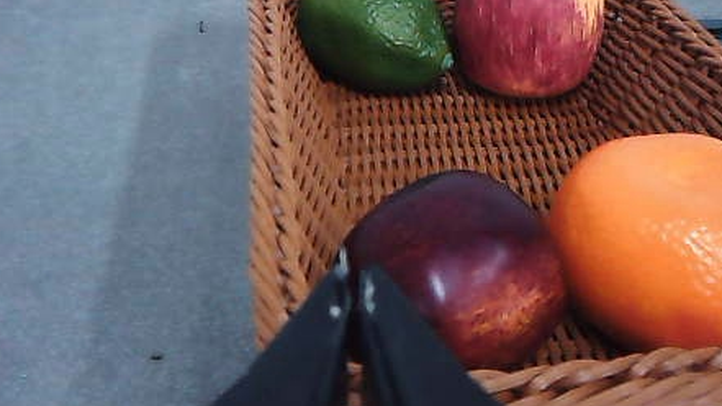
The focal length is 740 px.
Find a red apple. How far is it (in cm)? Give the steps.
Pixel: (529, 23)
Edges: (454, 22), (603, 28)
Span in pixels = √((603 - 454)² + (28 - 22)²) = 149 px
True span ≈ 6.8 cm
Distance = focal length · true span / span in pixels = 740 · 6.8 / 149 = 33.8 cm
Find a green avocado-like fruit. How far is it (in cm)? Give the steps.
Pixel: (374, 27)
Edges: (299, 1), (453, 65)
Span in pixels = √((453 - 299)² + (65 - 1)²) = 167 px
True span ≈ 8.2 cm
Distance = focal length · true span / span in pixels = 740 · 8.2 / 167 = 36.3 cm
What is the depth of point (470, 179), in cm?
22.7
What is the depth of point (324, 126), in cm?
33.0
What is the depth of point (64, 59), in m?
0.42
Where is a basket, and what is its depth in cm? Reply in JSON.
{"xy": [292, 210], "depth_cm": 21.7}
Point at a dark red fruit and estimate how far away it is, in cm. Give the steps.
Pixel: (460, 267)
Edges: (395, 192), (549, 334)
Span in pixels = √((549 - 395)² + (334 - 192)²) = 209 px
True span ≈ 5.8 cm
Distance = focal length · true span / span in pixels = 740 · 5.8 / 209 = 20.5 cm
